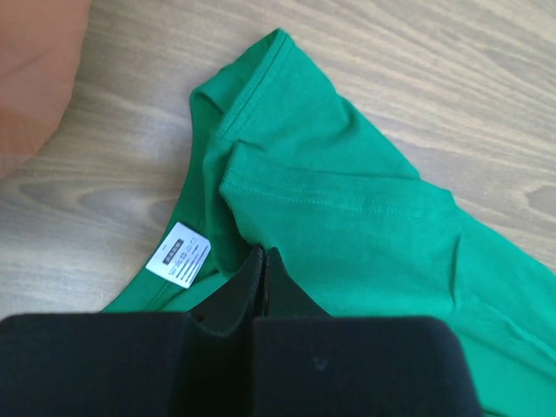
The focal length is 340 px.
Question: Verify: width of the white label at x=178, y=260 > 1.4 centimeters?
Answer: yes

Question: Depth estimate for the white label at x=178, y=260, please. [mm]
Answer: 196

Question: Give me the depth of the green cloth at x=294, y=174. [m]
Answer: 0.22

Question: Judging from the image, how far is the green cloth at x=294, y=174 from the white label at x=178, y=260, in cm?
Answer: 9

